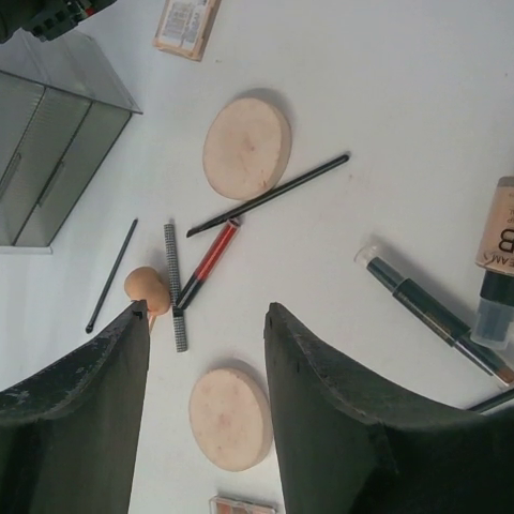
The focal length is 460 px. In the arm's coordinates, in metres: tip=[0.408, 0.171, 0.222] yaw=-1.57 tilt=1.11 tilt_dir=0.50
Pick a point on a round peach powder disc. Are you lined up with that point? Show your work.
Round peach powder disc: pixel (228, 402)
Where the gripper would land if lowered straight down: (431, 286)
Gap right in the image ≈ -0.166 m
Gap up in the image ≈ -0.107 m
Image right, in the arm's axes = (cos(yaw), sin(yaw)) = (cos(-1.57), sin(-1.57)) = (0.001, -1.000)
Image up, in the arm's axes = (-sin(yaw), cos(yaw)) = (1.000, 0.001)
Move = gap right * image right + gap up * image up = -0.166 * (0.001, -1.000) + (-0.107) * (1.000, 0.001) = (-0.107, 0.166) m
New position = tip + move = (0.408, 0.171) + (-0.107, 0.166) = (0.301, 0.337) m
Distance to move = sqrt((-0.107)^2 + 0.166^2) = 0.197 m
Lined up (within 0.02 m)? 0.197 >= 0.02, so no
